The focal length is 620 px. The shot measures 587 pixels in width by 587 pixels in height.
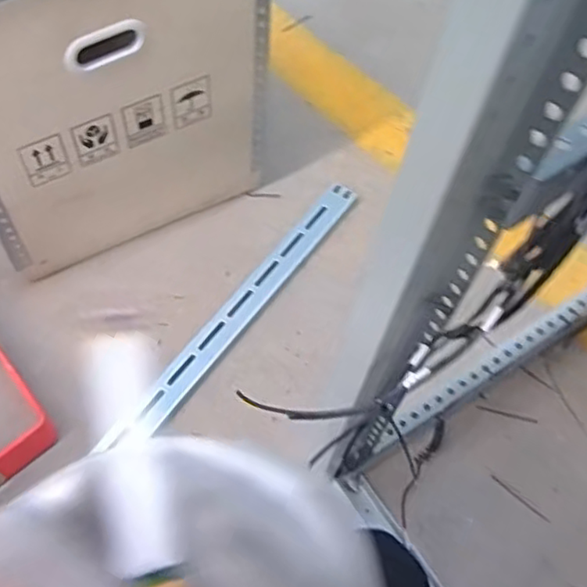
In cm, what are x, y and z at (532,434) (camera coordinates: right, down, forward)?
(30.8, 18.1, 95.4)

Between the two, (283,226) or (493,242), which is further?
(283,226)

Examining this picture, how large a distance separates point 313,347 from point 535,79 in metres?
0.70

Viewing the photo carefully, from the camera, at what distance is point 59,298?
3.266 feet

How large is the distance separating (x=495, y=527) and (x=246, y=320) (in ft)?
1.34

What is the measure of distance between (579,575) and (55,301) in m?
0.79

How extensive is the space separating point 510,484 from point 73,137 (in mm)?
731

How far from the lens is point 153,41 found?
726 mm

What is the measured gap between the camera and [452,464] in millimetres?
901

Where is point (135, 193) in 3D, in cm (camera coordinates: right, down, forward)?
(-25.0, -15.9, 94.4)

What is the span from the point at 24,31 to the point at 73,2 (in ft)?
0.21

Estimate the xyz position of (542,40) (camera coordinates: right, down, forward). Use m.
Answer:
(0.122, -0.129, 0.327)

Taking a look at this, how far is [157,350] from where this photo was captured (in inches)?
37.08

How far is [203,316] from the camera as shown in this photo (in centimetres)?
97.5

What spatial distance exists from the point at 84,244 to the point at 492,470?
2.197ft

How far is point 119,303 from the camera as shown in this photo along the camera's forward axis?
99.0 centimetres

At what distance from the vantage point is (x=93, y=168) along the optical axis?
839 millimetres

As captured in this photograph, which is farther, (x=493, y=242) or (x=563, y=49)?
(x=493, y=242)

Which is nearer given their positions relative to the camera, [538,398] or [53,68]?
[53,68]

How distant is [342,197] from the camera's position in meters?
1.06

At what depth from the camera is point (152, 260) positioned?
1036mm

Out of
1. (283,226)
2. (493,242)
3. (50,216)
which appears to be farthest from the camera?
(283,226)

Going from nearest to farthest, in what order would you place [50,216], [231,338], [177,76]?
[177,76] < [50,216] < [231,338]
